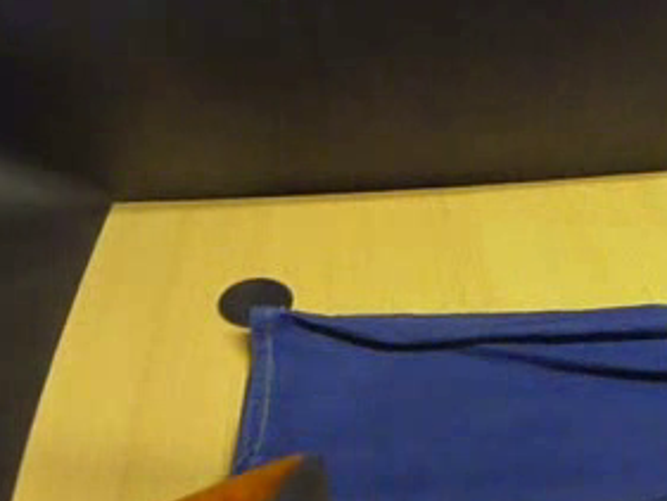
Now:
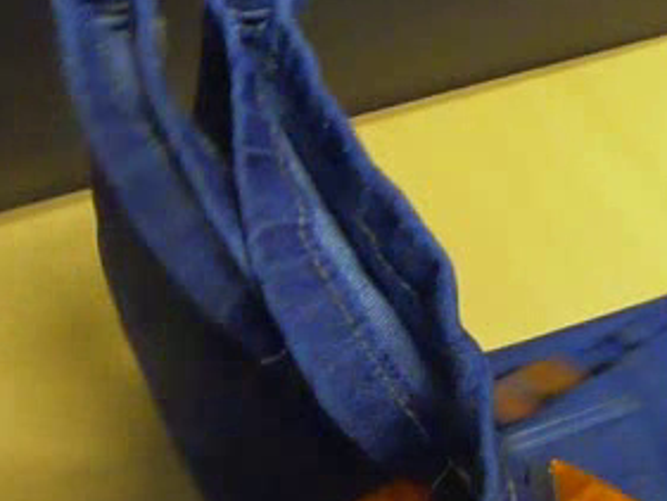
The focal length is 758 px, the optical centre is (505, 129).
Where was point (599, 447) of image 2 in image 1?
out of view
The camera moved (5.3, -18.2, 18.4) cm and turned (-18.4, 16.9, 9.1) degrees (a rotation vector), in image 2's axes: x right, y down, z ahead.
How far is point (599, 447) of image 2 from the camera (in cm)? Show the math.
Same point in image 1: out of view, so can't triangulate
Estimated depth: about 32.1 cm
